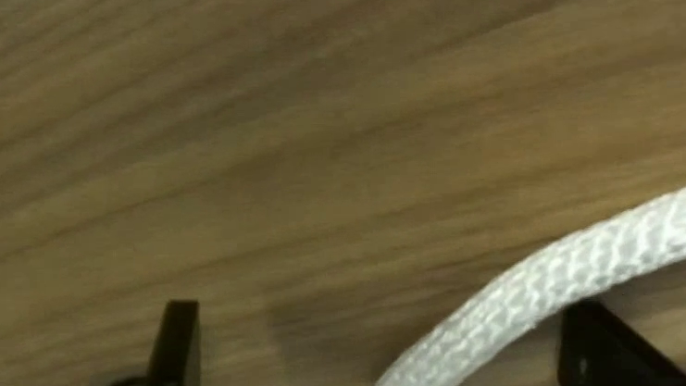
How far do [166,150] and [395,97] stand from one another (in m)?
0.056

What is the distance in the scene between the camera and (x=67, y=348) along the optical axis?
0.624 ft

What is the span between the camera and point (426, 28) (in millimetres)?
147

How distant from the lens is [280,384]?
7.35 inches

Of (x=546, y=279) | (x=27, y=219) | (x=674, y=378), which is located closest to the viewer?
(x=674, y=378)

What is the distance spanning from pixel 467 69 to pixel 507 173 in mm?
25

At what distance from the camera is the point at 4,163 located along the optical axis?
16.8 centimetres

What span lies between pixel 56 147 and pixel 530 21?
11.3 centimetres

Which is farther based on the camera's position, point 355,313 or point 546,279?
point 355,313

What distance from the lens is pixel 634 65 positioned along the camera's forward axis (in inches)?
5.75

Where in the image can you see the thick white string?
[492, 317]

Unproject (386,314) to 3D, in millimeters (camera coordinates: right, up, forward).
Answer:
(11, -31, 174)

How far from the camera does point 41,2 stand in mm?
152

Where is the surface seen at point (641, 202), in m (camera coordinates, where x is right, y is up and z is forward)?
(0.064, -0.002, 0.157)

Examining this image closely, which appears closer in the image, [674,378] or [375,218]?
[674,378]

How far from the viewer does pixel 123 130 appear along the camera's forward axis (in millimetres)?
162

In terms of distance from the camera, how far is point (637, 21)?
0.469 feet

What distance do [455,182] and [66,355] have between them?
123 millimetres
